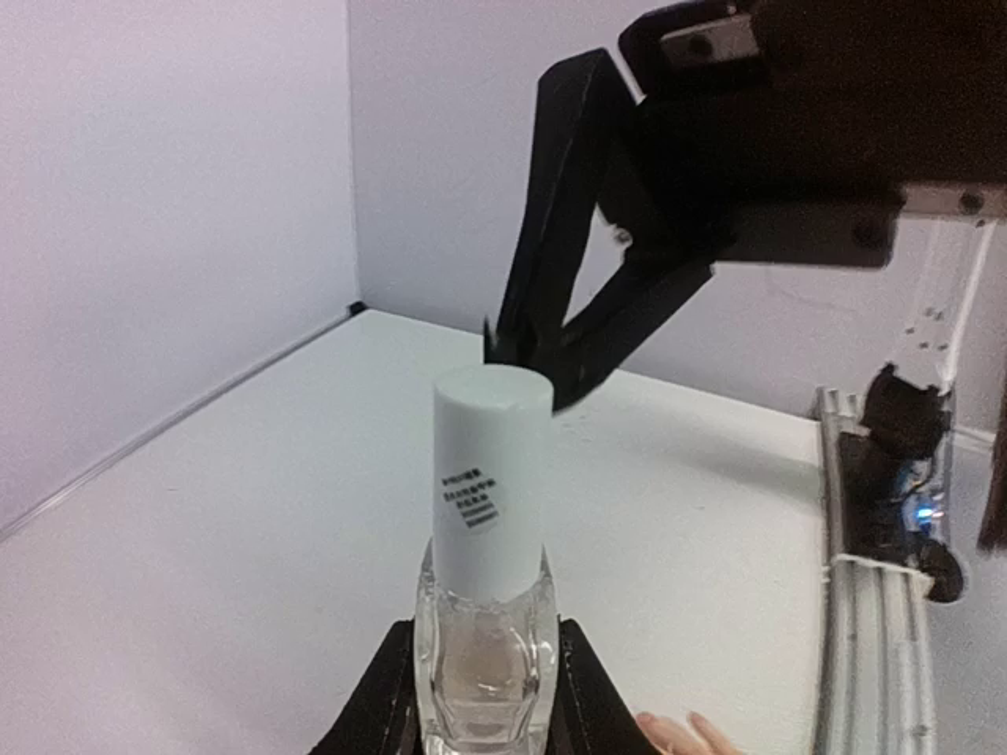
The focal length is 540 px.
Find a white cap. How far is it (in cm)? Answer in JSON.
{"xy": [491, 408], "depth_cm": 7.2}
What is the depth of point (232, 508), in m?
0.462
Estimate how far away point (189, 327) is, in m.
0.622
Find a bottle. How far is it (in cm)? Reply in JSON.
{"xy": [488, 622], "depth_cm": 7.6}
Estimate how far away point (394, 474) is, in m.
0.521
